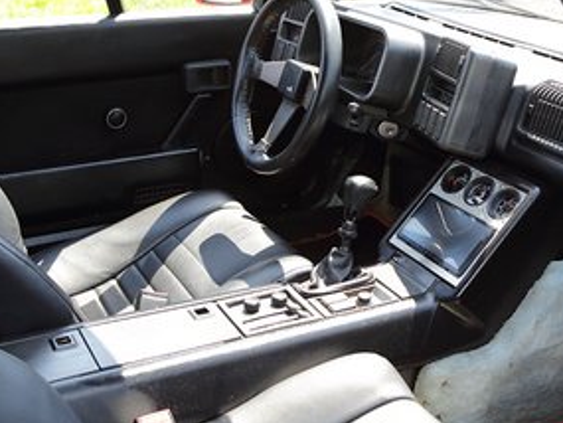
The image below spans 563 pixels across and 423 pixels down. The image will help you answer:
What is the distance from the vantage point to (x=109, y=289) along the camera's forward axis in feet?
7.92

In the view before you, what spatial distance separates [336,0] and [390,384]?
5.52ft

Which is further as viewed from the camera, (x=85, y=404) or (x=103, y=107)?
(x=103, y=107)

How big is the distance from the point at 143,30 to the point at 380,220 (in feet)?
3.48

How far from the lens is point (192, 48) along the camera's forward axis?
10.1 ft

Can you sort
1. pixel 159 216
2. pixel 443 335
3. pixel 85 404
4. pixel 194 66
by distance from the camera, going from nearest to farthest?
pixel 85 404 < pixel 443 335 < pixel 159 216 < pixel 194 66

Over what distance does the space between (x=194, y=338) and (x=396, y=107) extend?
108cm

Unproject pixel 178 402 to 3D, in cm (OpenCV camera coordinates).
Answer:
(-20, 38, 175)

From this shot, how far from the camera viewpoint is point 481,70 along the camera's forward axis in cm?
234

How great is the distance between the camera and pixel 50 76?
2886 mm

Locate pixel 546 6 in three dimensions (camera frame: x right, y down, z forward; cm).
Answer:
(73, -56, 239)

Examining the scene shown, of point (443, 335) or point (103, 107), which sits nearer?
point (443, 335)

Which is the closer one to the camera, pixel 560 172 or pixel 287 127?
pixel 560 172

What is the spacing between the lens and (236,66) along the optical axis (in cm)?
310

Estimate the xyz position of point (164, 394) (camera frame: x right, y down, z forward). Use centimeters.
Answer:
(-23, 36, 174)

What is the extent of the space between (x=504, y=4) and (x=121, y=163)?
1370 millimetres

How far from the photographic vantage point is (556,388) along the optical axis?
235 centimetres

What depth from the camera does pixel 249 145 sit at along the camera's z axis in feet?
8.77

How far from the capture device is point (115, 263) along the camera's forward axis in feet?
8.07

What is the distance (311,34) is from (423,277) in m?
0.82

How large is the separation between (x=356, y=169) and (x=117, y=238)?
0.94 metres

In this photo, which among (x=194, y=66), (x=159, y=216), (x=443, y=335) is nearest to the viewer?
(x=443, y=335)

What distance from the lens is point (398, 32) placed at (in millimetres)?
2578
